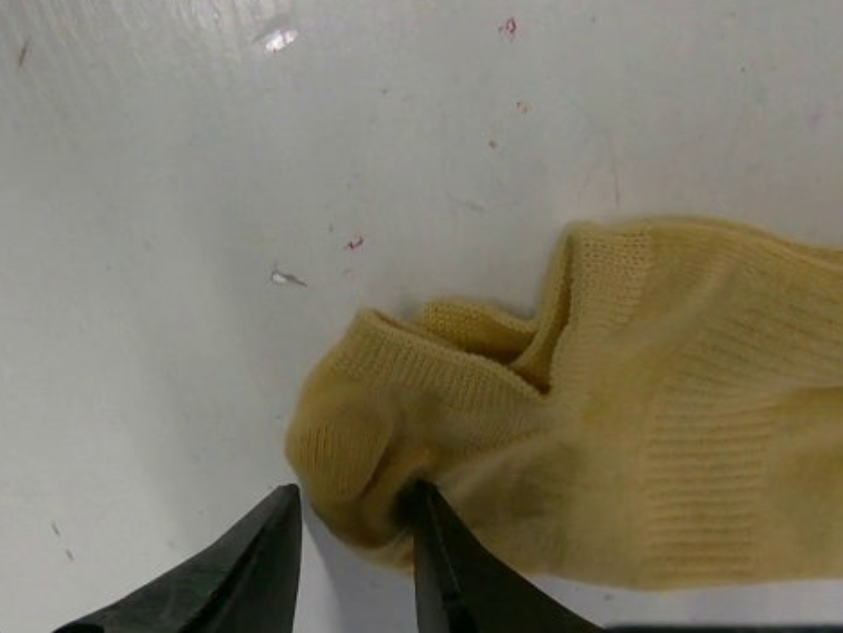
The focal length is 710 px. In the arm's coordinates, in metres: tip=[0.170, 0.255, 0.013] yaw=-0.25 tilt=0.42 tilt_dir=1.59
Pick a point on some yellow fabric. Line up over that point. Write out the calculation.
Yellow fabric: pixel (710, 410)
Where the gripper would land: (354, 503)
Error right in the picture ≈ 0.065 m
Error up in the picture ≈ 0.028 m
Picture right, in the arm's axes = (cos(yaw), sin(yaw)) = (cos(-0.25), sin(-0.25)) = (0.969, -0.247)
Picture up, in the arm's axes = (-sin(yaw), cos(yaw)) = (0.247, 0.969)
Move = error right × picture right + error up × picture up = 0.065 × (0.969, -0.247) + 0.028 × (0.247, 0.969) = (0.070, 0.011) m
Goal = tip + move = (0.170, 0.255) + (0.070, 0.011) = (0.240, 0.266) m
Distance to move = √(0.070² + 0.011²) = 0.071 m
Already lined up (within 0.02 m)? 0.071 ≥ 0.02, so no
